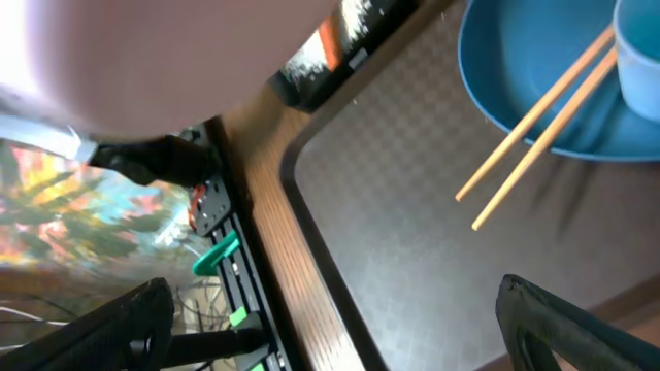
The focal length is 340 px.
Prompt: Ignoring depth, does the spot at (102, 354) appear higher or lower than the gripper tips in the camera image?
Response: lower

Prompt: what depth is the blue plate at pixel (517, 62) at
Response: about 27.4 cm

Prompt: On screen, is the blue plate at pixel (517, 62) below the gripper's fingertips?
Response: no

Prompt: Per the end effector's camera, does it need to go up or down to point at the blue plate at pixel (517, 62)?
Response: up

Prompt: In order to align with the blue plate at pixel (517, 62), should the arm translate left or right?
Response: right

